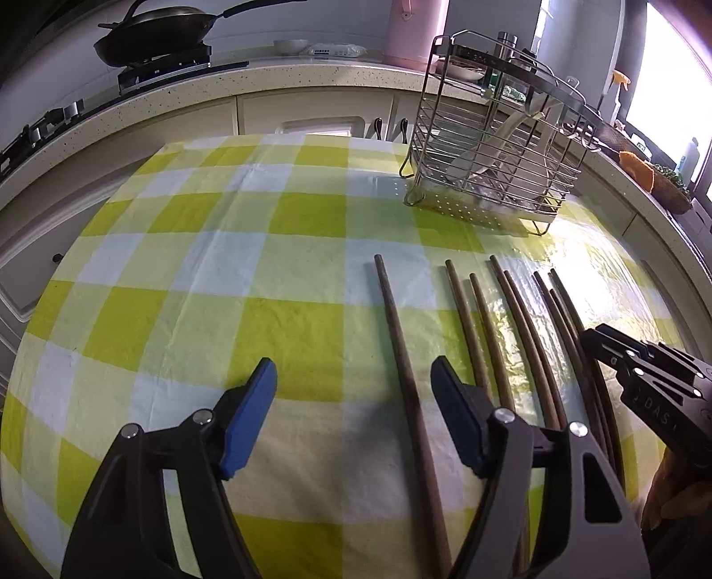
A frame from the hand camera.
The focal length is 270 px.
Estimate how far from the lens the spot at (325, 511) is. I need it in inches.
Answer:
I'd say 3.5 in.
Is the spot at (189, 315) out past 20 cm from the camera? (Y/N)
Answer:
N
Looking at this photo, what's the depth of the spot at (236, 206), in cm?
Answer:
I'd say 20.6 cm.
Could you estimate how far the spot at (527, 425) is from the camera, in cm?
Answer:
It's about 6.6 cm away.
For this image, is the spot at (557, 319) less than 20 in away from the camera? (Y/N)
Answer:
Y
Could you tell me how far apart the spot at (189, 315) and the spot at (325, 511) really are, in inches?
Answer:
About 5.0 in.
